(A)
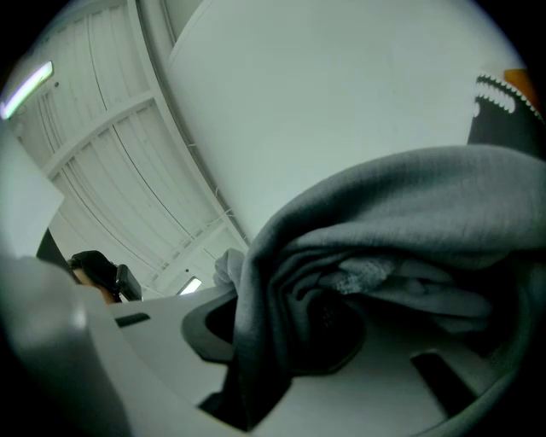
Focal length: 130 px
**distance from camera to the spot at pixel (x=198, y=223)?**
156.5 cm

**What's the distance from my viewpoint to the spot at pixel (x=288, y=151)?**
65.7 cm

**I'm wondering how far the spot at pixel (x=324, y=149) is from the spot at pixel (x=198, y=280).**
183.9 cm

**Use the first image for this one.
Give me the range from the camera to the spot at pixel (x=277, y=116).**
54.0 cm

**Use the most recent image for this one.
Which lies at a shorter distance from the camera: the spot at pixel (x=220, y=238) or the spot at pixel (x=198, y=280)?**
The spot at pixel (x=198, y=280)

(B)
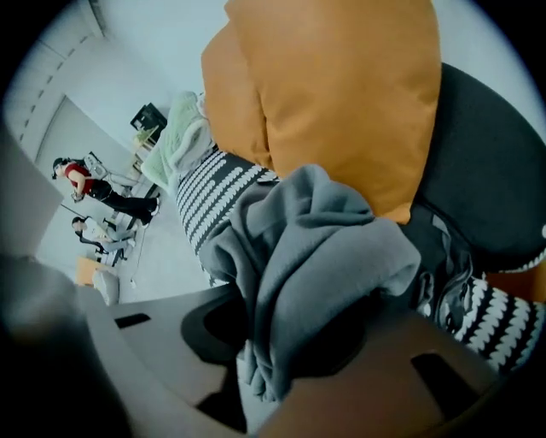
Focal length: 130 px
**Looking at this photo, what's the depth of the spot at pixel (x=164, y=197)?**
157.6 cm

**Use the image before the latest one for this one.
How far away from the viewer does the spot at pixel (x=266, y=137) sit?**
67.1 cm

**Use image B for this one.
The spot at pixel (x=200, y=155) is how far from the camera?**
59.4 cm

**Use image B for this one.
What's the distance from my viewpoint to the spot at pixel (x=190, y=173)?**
61.8 cm

